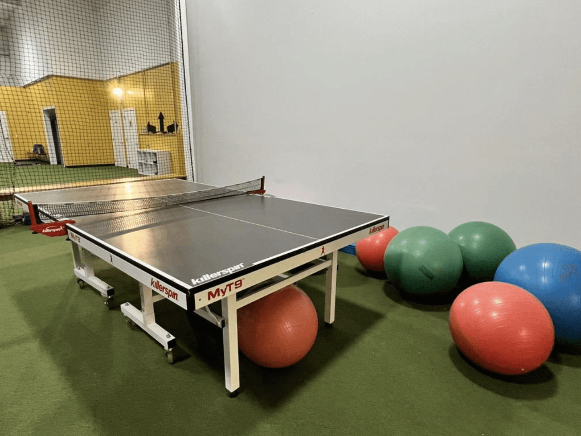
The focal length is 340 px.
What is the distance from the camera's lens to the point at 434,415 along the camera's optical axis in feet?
5.62

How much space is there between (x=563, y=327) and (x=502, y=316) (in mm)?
629

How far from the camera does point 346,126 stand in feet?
13.0

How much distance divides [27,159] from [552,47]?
1517 cm

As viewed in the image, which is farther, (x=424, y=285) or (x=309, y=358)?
(x=424, y=285)

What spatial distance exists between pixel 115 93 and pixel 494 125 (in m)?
10.3

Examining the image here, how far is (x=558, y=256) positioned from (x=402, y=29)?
2.52m

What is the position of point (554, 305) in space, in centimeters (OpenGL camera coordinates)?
(163, -54, -210)

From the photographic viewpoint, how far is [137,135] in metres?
9.43

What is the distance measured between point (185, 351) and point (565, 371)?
2.35m

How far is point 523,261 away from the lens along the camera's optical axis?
7.53 feet

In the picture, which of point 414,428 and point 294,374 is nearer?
point 414,428

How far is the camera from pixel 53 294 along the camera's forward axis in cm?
292

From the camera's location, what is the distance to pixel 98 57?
10.3 metres

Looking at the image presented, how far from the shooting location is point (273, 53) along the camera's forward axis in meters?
4.50

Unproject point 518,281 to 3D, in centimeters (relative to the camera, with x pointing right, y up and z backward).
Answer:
(151, -42, -225)

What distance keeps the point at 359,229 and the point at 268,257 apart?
0.81 m

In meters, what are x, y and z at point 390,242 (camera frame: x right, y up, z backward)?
(0.88, -0.21, -3.00)

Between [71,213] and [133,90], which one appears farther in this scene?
[133,90]

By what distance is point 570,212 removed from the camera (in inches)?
110

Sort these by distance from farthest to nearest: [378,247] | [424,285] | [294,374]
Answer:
1. [378,247]
2. [424,285]
3. [294,374]

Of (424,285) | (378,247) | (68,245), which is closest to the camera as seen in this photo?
(424,285)

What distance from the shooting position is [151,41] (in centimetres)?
691
